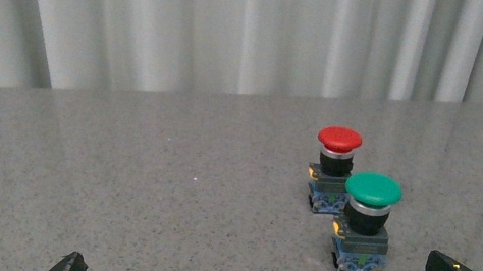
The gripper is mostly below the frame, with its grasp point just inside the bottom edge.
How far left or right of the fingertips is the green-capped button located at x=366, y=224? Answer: 9.6 cm to the right
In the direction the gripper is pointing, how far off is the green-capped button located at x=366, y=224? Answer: around 14.4 cm
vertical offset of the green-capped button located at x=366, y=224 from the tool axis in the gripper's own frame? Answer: 9.9 cm down
